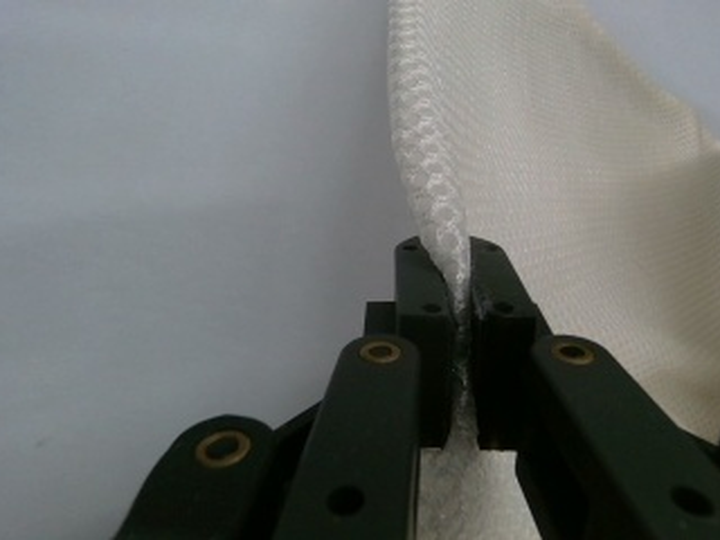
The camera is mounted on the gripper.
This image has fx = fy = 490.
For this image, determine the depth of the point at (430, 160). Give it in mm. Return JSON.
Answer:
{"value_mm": 106}
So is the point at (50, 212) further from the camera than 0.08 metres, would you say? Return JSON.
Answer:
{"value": true}
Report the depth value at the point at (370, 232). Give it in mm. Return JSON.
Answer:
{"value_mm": 166}
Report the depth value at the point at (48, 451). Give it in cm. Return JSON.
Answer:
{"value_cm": 10.8}
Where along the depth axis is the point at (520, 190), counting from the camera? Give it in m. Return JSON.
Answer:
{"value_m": 0.197}
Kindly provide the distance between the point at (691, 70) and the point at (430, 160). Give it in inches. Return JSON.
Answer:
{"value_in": 15.1}
